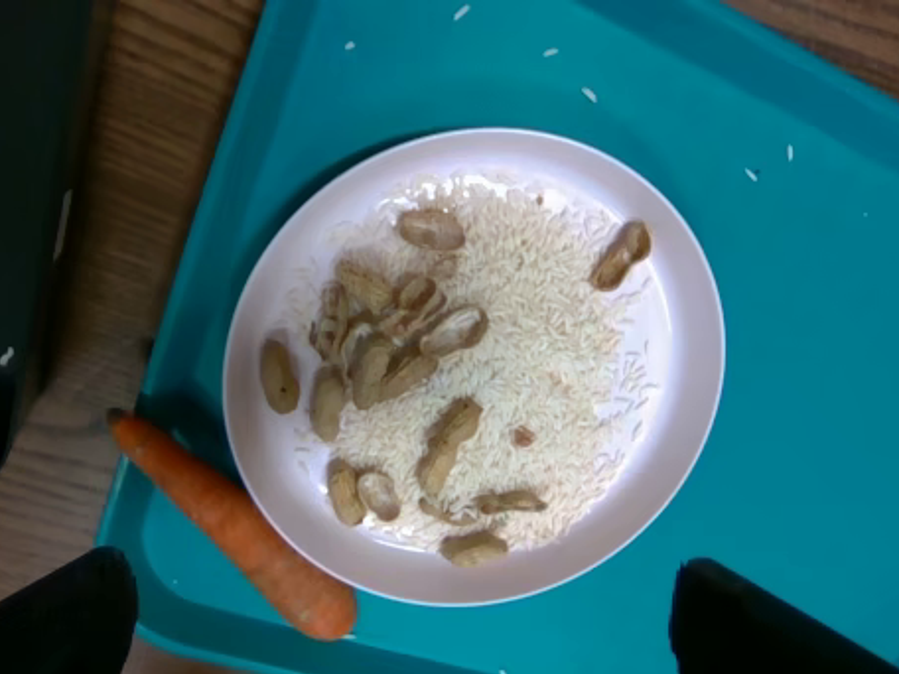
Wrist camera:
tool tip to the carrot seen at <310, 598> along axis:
4.3 inches
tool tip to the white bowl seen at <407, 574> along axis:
5.0 inches
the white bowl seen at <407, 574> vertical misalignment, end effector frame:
4.9 inches down
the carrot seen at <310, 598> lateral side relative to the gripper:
Left
